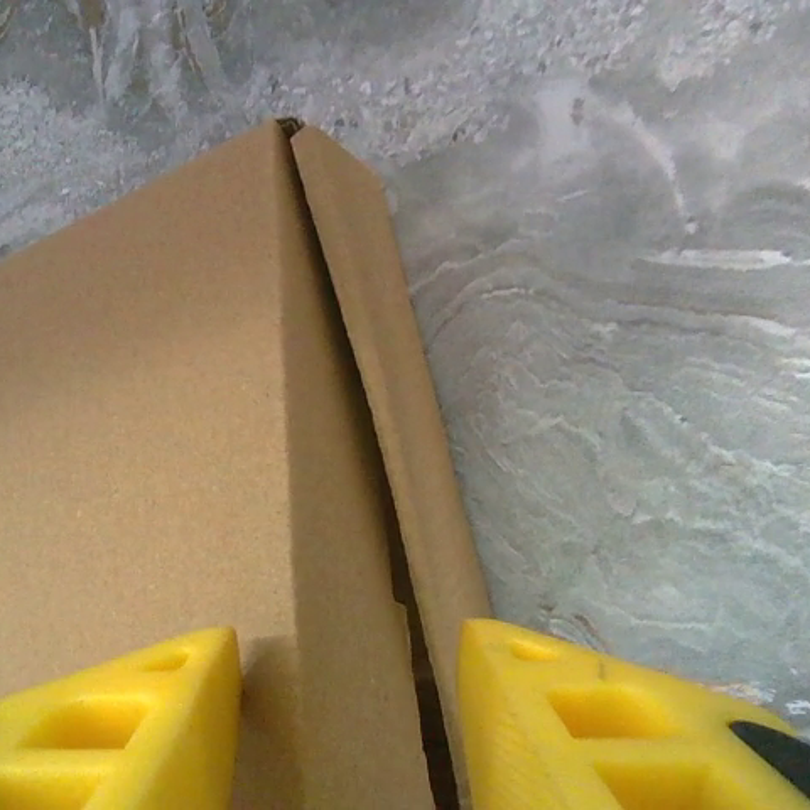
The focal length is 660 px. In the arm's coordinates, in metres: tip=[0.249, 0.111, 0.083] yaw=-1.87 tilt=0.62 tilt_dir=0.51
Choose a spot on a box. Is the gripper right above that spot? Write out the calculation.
Box: pixel (162, 429)
Where the gripper would land: (426, 594)
Gap right in the picture ≈ -0.041 m
Gap up in the picture ≈ 0.031 m
Picture right, in the arm's axes = (cos(yaw), sin(yaw)) = (cos(-1.87), sin(-1.87)) = (-0.295, -0.956)
Picture up, in the arm's axes = (-sin(yaw), cos(yaw)) = (0.956, -0.295)
Move = gap right * picture right + gap up * picture up = -0.041 * (-0.295, -0.956) + 0.031 * (0.956, -0.295) = (0.042, 0.030) m
New position = tip + move = (0.249, 0.111) + (0.042, 0.030) = (0.291, 0.141) m
Length of the move = sqrt(0.042^2 + 0.030^2) = 0.052 m
Lined up (within 0.02 m)? 0.052 >= 0.02, so no
